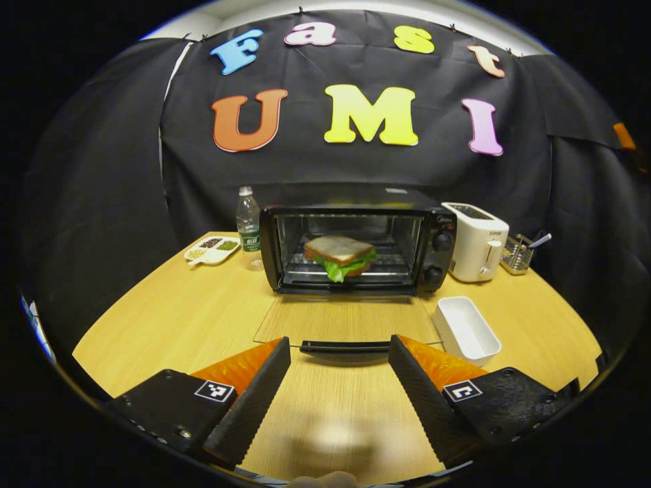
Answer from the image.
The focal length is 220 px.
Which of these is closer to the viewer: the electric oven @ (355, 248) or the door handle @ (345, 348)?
The door handle

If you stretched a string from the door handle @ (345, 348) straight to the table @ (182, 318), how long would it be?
About 315 mm

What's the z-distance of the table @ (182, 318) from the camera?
About 327 mm

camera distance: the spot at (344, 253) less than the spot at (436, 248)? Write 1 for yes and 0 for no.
0

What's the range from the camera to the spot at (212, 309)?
About 362 mm

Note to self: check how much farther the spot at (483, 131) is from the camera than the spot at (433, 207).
About 228 mm

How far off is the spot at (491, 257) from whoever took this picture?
About 357 mm

